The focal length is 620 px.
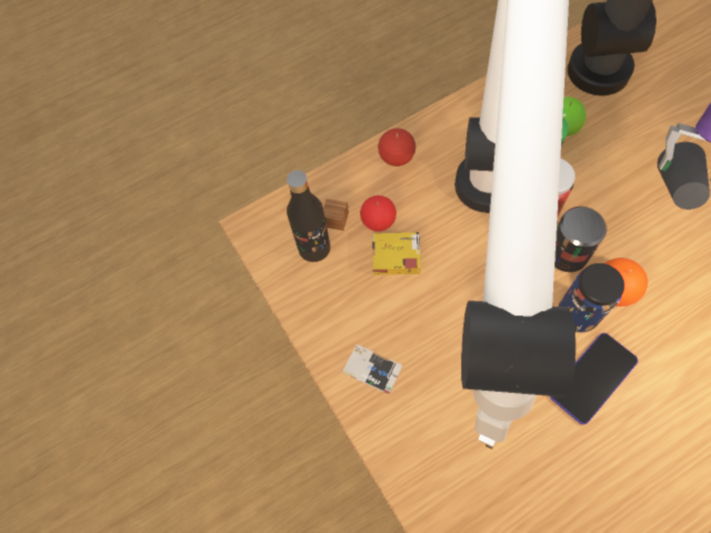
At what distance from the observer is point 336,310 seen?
1.085 meters

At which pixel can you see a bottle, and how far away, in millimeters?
(307, 219), 991 millimeters

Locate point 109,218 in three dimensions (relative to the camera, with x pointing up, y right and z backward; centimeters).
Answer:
(15.9, -80.9, -205.5)

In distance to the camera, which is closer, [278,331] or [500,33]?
[500,33]

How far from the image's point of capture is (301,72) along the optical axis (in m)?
2.268

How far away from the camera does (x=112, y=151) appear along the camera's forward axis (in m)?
2.167

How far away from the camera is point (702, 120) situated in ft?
2.896

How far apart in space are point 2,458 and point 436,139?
58.44 inches

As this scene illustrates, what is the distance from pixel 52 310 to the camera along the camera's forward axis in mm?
1928

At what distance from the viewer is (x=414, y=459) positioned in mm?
975

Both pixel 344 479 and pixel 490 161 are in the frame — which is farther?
pixel 344 479

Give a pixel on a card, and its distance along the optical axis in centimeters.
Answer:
[372, 369], 103.8 centimeters

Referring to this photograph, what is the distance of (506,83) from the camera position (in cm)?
67.4

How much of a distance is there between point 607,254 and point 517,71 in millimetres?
548

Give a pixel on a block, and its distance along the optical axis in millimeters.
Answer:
(336, 213), 1120 millimeters

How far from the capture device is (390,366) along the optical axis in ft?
3.404

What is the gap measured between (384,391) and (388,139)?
45.8cm

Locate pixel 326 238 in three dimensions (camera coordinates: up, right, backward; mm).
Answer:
(49, -51, -1078)

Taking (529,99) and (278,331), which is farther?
(278,331)

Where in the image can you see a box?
(396, 253)

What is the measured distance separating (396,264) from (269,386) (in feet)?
2.787
